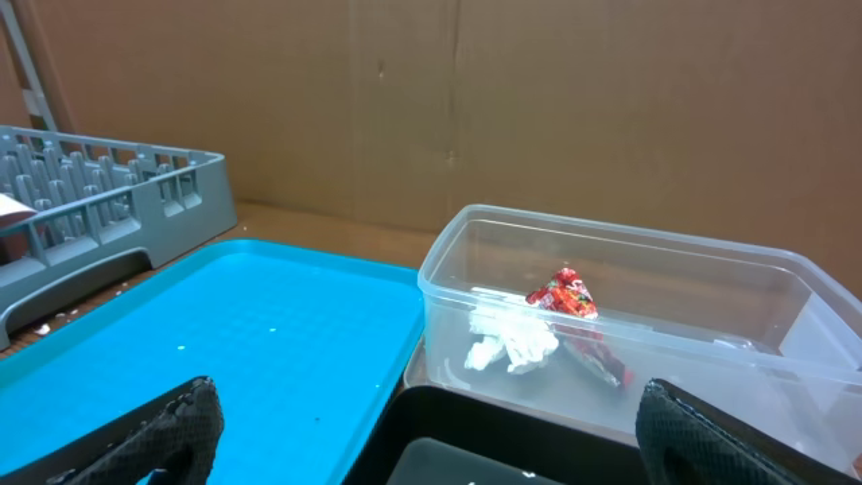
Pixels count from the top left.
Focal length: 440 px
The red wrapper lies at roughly 0.42 m from the camera.
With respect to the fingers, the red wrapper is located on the right.
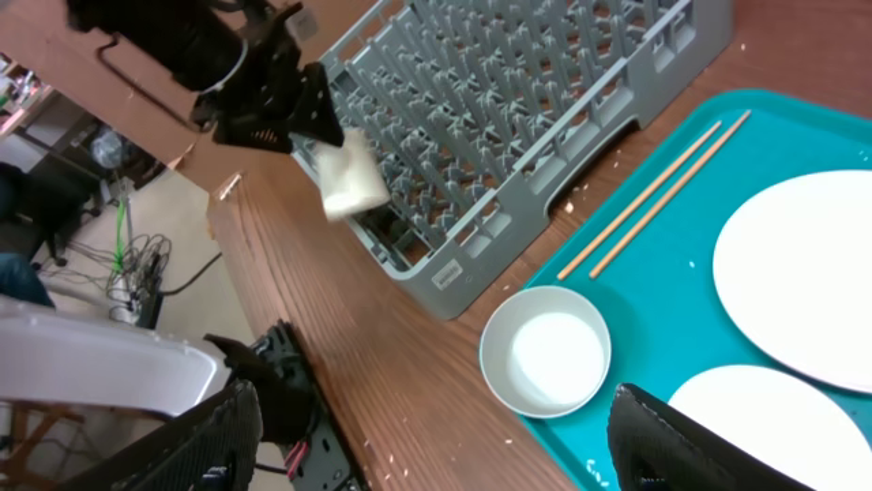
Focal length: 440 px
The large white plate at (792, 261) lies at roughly 0.38 m from the camera.
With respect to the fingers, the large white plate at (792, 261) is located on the right.
